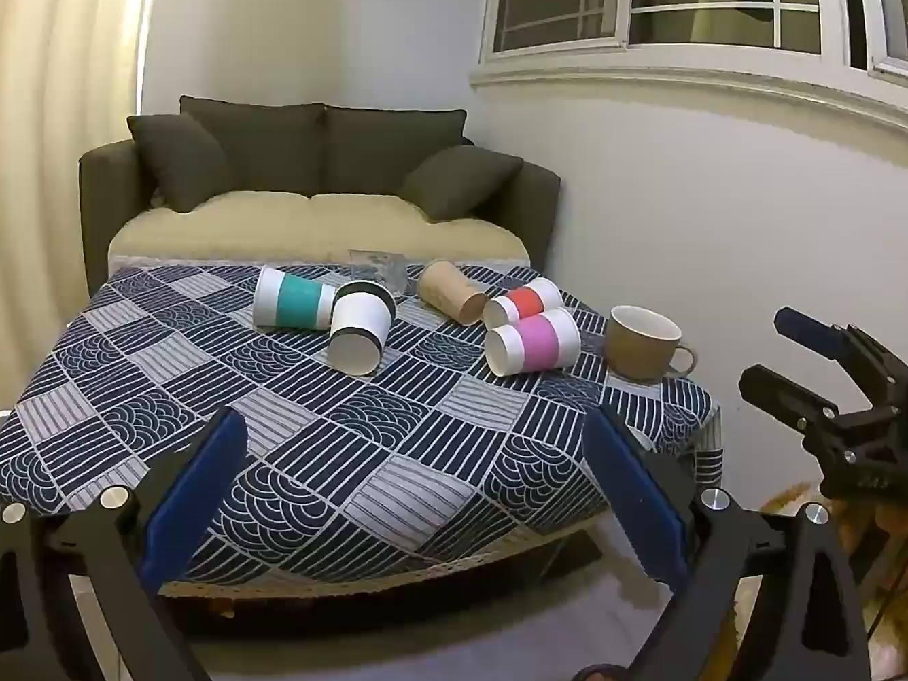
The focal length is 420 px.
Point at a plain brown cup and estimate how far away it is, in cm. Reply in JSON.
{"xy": [453, 293], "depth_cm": 55.8}
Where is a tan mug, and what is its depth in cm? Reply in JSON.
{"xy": [643, 342], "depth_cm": 44.5}
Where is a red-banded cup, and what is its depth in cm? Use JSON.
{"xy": [522, 303], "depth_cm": 52.9}
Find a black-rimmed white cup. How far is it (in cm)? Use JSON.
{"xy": [361, 332], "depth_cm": 41.3}
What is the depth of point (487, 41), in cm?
150.9
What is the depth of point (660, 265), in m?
0.85
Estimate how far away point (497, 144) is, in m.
1.49
